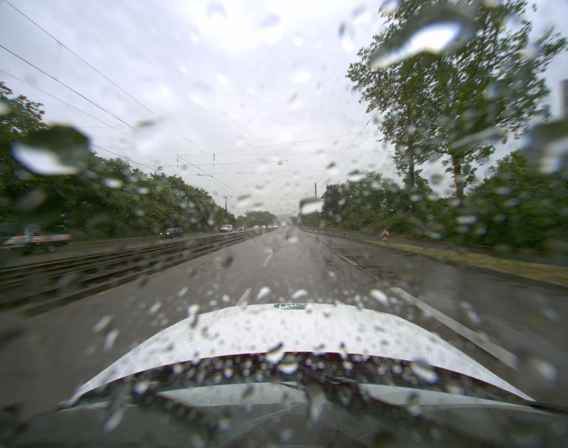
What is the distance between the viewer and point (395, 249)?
12255 mm

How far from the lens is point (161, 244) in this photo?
58.8 feet

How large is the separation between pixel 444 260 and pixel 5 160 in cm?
3759

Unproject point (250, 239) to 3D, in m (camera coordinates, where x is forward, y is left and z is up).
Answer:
(21.97, 3.92, -1.75)

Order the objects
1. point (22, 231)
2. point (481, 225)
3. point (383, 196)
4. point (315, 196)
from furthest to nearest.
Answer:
point (315, 196)
point (383, 196)
point (22, 231)
point (481, 225)

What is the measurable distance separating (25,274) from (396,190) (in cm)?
3337

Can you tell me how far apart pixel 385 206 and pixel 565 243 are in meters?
19.4

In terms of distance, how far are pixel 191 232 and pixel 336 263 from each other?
50092mm

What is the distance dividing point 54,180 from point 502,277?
106 ft

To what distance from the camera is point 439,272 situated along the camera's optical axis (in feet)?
21.6

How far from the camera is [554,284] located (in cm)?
492

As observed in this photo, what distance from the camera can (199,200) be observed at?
177 ft

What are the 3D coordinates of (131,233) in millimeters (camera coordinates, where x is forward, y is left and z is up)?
(33820, 24956, -1669)

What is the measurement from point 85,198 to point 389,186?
43.0m

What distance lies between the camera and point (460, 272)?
6.53m

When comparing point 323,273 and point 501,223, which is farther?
point 501,223

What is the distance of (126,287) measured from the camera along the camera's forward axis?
5460 mm

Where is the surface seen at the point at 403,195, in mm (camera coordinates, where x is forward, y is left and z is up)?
(28139, -15286, 3549)

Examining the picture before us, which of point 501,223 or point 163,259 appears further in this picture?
point 501,223

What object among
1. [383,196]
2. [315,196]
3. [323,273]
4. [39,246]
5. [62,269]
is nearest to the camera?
[323,273]

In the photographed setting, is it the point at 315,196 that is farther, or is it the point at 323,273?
the point at 315,196

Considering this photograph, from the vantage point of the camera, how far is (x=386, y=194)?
28.5 m

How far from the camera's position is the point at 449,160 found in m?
9.56
